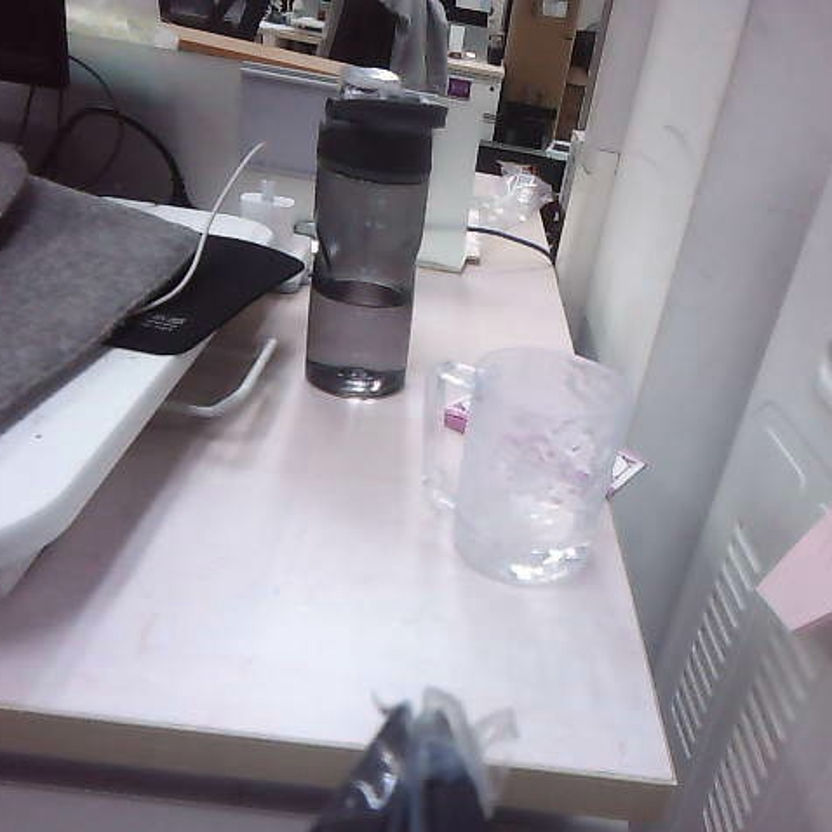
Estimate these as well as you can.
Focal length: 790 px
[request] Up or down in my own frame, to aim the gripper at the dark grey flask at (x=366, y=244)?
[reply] Down.
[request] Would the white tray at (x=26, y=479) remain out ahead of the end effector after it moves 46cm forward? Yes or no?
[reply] No.
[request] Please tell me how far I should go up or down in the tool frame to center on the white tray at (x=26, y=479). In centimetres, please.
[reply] 9.5cm down.
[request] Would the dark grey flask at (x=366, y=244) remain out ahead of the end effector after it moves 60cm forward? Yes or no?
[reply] No.
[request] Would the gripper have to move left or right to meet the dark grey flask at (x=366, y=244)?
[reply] Left.
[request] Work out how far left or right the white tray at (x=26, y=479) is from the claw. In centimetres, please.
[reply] 17.7cm to the left.
